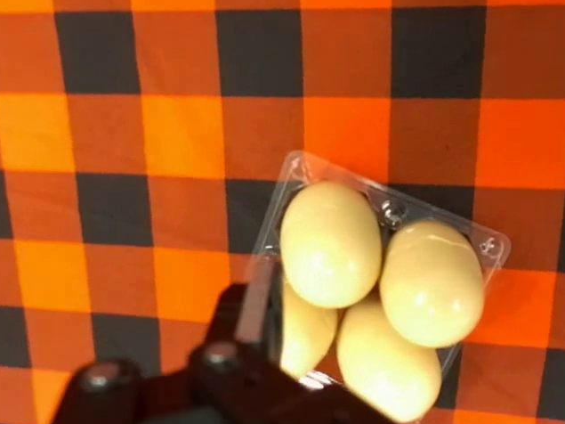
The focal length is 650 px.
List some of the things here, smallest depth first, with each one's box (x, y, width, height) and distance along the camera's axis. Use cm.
- beige egg: [380, 220, 104, 127]; 26.3 cm
- beige egg: [280, 182, 102, 126]; 26.7 cm
- beige egg: [336, 295, 105, 128]; 27.5 cm
- clear plastic egg carton: [253, 151, 258, 224]; 31.2 cm

